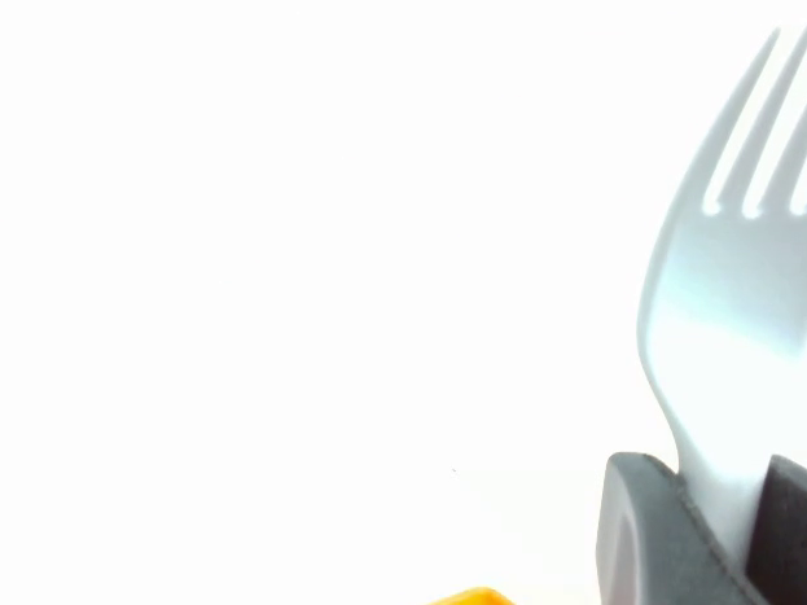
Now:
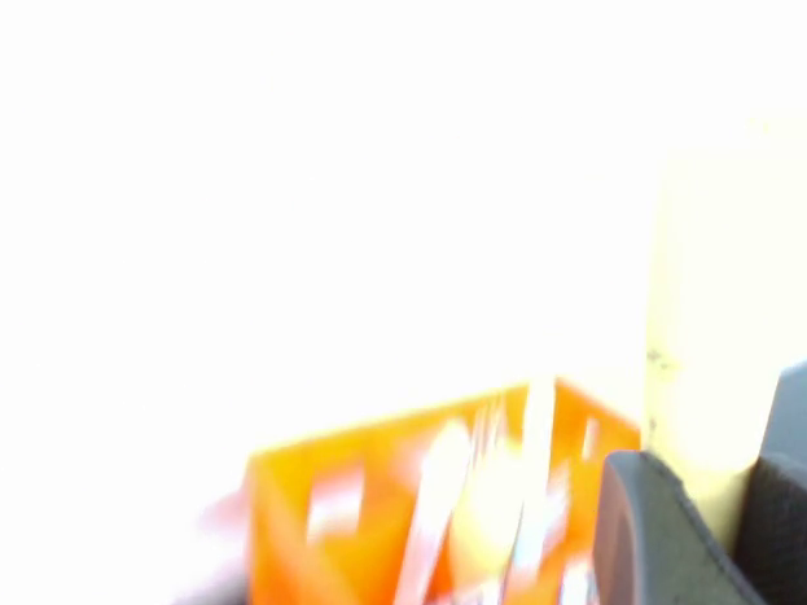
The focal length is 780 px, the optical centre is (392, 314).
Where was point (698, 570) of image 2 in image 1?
on the gripper
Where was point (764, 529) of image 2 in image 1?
on the gripper
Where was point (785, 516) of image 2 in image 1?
on the gripper
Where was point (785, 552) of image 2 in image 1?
on the gripper
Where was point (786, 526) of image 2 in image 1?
on the gripper
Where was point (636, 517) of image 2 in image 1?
on the gripper
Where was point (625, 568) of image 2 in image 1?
on the gripper
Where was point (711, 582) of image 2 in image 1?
on the gripper
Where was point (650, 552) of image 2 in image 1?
on the gripper
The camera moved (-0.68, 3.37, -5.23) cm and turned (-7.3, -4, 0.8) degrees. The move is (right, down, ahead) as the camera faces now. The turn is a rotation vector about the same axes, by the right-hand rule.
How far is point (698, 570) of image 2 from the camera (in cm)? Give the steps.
In image 1: it moves with the camera, so can't triangulate
Estimated depth ~ 8.1 cm
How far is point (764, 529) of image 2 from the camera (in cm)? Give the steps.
In image 1: it moves with the camera, so can't triangulate
Estimated depth ~ 10.4 cm
